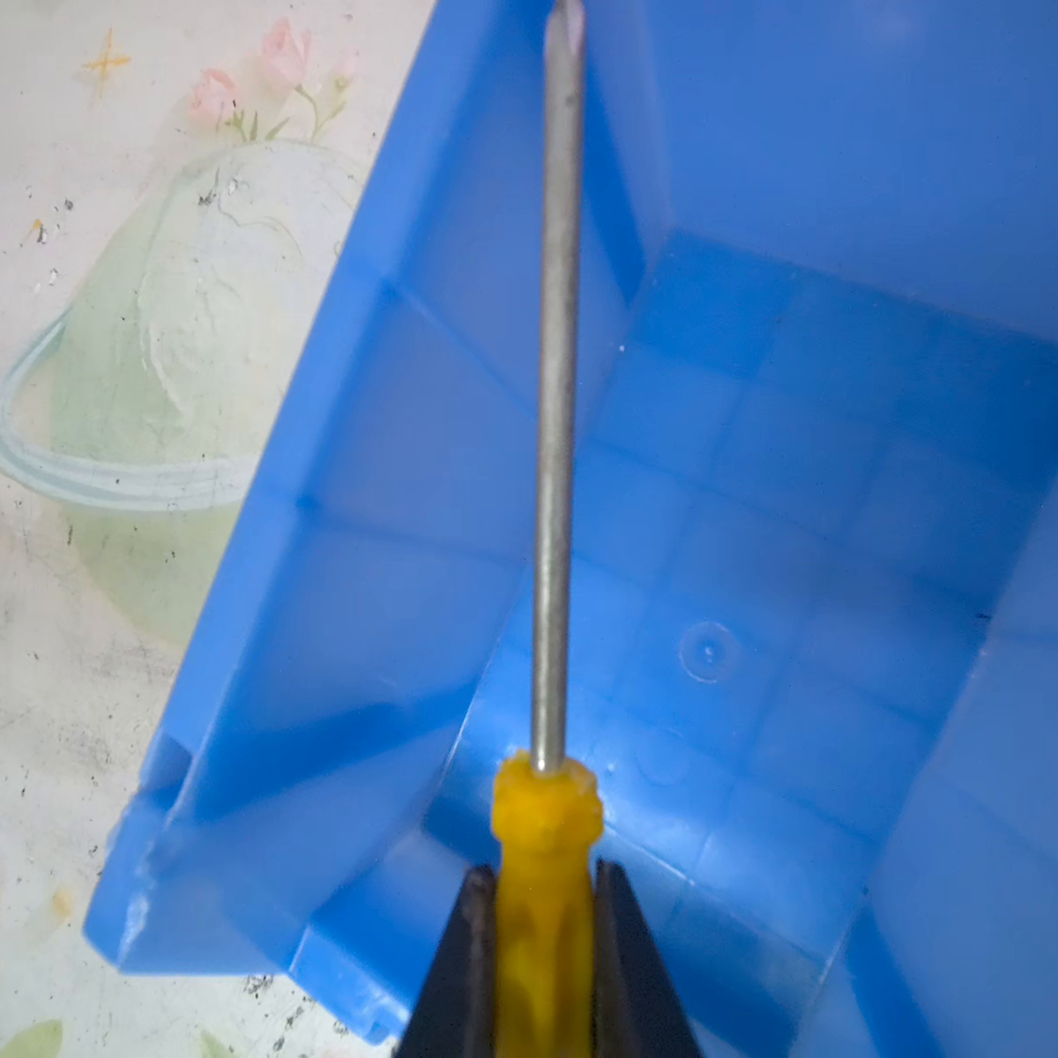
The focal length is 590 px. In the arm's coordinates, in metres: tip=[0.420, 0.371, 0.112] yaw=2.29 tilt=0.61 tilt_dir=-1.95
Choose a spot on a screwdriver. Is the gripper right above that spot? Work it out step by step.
Screwdriver: pixel (547, 809)
Spot straight below the gripper: (539, 895)
Offset right in the image ≈ 0.005 m
Offset up in the image ≈ 0.016 m
Image right, in the arm's axes = (cos(yaw), sin(yaw)) = (cos(2.29), sin(2.29)) = (-0.659, 0.752)
Image up, in the arm's axes = (-sin(yaw), cos(yaw)) = (-0.752, -0.659)
Move = offset right × image right + offset up × image up = 0.005 × (-0.659, 0.752) + 0.016 × (-0.752, -0.659) = (-0.015, -0.007) m
Target = tip + move = (0.420, 0.371) + (-0.015, -0.007) = (0.405, 0.364) m
Distance to move = √((-0.015)² + (-0.007)²) = 0.017 m
Lined up (within 0.02 m)? 0.017 < 0.02, so yes
